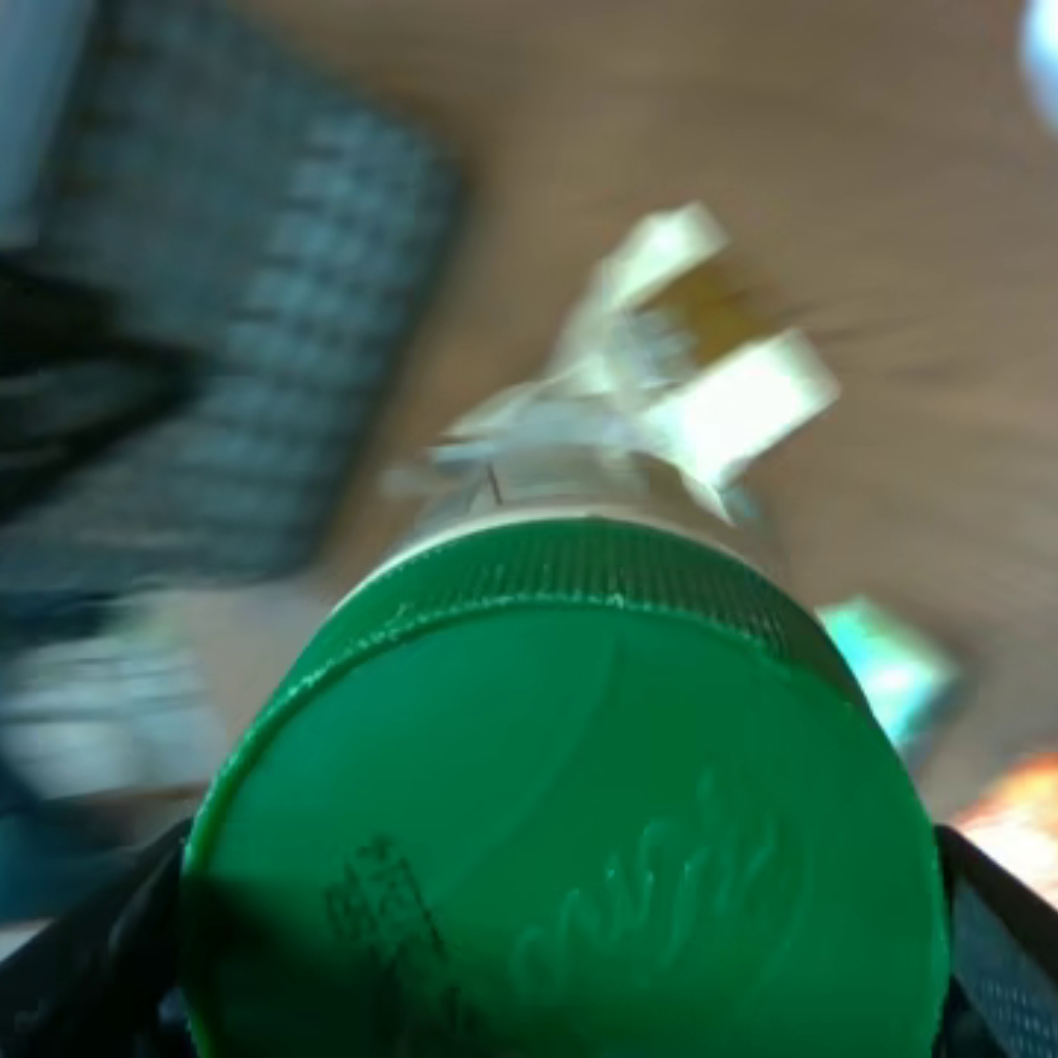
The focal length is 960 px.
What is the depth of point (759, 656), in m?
0.074
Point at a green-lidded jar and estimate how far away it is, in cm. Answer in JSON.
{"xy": [565, 847], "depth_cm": 7.7}
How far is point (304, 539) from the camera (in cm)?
70.6
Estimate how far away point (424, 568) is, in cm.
8.5
